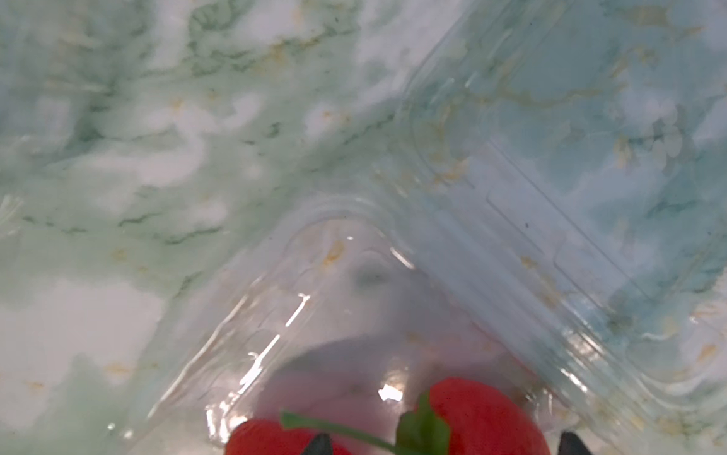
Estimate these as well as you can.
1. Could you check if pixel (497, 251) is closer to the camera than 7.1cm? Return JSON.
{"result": false}
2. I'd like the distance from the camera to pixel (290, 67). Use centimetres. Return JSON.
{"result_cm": 11.5}
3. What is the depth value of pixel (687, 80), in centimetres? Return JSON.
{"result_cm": 10.0}
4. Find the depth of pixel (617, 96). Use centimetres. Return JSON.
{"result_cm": 10.4}
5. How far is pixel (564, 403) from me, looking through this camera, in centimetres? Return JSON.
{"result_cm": 11.9}
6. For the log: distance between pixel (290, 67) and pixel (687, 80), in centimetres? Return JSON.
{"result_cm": 10.6}
